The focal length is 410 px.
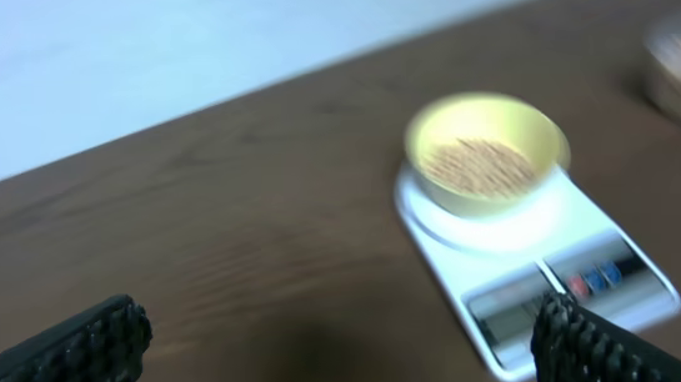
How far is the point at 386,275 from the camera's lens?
1.152 feet

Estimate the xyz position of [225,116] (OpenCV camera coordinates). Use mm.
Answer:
(-156, -101, 551)

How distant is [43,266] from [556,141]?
50.4 cm

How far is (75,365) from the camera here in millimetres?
72

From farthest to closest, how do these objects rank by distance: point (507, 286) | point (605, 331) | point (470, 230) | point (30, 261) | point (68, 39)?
point (68, 39), point (30, 261), point (470, 230), point (507, 286), point (605, 331)

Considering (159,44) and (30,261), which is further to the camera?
(159,44)

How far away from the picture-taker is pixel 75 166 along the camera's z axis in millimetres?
530

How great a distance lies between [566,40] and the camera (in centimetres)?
54.9

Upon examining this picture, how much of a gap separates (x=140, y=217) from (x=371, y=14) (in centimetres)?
41.1

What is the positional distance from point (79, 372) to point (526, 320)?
0.945 feet

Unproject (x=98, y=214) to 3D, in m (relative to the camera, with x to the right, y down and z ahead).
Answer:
(-0.276, 0.026, 0.462)

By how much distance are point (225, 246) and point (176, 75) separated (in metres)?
0.265

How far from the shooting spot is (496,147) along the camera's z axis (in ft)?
1.207

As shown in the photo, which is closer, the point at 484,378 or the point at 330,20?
the point at 484,378

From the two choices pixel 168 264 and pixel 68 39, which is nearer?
pixel 168 264

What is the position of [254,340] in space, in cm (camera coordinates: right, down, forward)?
(-7.0, 12.1, 33.1)

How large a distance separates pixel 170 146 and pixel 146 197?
8.8 cm

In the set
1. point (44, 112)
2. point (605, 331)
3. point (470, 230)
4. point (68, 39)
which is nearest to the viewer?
point (605, 331)

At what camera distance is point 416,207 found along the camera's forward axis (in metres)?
0.352

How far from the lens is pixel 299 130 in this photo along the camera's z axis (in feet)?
1.655

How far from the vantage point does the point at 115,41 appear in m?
0.477

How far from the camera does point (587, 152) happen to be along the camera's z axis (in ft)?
1.336

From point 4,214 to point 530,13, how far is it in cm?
77.2
